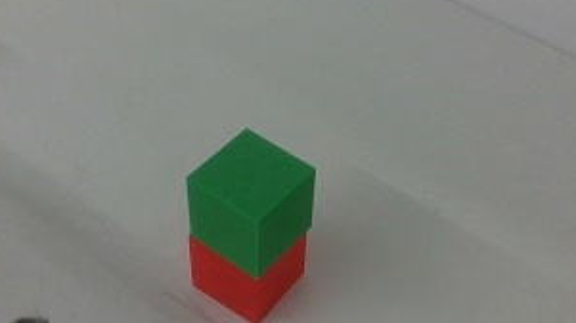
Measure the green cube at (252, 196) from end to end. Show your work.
Physical span ≈ 6.8 cm
Edge pixels: (215, 251), (283, 152)
Span in the image = √((283 - 215)² + (251 - 152)²) = 120 px
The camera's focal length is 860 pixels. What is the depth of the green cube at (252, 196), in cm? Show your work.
Depth = focal length · physical span / span in the image = 860 · 6.8 / 120 = 48.7 cm
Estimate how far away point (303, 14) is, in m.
0.717
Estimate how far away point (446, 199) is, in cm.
58.9
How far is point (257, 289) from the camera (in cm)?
48.6
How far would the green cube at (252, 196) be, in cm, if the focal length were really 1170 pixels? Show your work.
Depth = focal length · physical span / span in the image = 1170 · 6.8 / 120 = 66.3 cm
